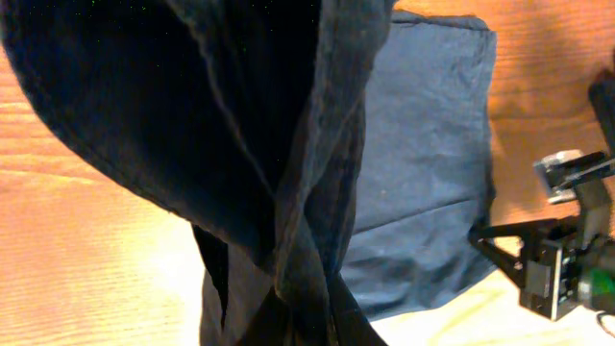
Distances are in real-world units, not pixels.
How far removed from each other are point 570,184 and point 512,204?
0.411 feet

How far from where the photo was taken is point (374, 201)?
32.0 centimetres

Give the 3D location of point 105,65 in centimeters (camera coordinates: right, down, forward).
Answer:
(-13.4, -7.1, 20.2)

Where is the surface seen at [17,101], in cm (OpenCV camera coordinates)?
(-23.5, -5.8, 24.8)

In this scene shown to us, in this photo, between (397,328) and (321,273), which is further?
(397,328)

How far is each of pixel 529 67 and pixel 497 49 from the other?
0.156 ft

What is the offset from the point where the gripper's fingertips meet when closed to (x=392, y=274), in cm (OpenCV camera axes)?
(8.8, 7.3, 23.7)

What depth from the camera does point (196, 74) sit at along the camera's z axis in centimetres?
21.9

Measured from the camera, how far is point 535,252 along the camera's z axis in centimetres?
25.4

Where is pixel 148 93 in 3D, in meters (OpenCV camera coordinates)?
(-0.110, -0.054, 0.210)

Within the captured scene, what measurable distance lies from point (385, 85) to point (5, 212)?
353 millimetres

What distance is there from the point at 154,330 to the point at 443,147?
33.9 cm

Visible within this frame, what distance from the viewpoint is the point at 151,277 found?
0.283 meters

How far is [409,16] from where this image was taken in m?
0.308

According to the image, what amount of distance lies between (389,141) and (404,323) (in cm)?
20.2

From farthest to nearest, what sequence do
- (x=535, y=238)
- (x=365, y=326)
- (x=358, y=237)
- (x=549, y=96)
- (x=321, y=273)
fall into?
(x=549, y=96) → (x=358, y=237) → (x=535, y=238) → (x=321, y=273) → (x=365, y=326)

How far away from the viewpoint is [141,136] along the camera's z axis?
206mm

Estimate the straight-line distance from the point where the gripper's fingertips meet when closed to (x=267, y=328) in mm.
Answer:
36

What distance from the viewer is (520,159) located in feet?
1.167

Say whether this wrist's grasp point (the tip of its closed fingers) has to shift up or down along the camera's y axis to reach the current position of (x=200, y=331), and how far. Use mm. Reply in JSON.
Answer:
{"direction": "down", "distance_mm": 115}

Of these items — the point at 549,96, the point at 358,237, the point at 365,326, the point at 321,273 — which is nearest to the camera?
the point at 365,326

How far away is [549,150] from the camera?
1.189ft

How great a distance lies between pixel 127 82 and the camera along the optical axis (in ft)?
0.675

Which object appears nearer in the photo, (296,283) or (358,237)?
(296,283)

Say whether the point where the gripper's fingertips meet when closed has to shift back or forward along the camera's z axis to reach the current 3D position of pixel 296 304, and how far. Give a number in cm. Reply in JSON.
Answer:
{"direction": "back", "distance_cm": 1.7}

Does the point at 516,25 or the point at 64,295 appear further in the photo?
the point at 516,25

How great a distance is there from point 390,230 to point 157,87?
0.251 meters
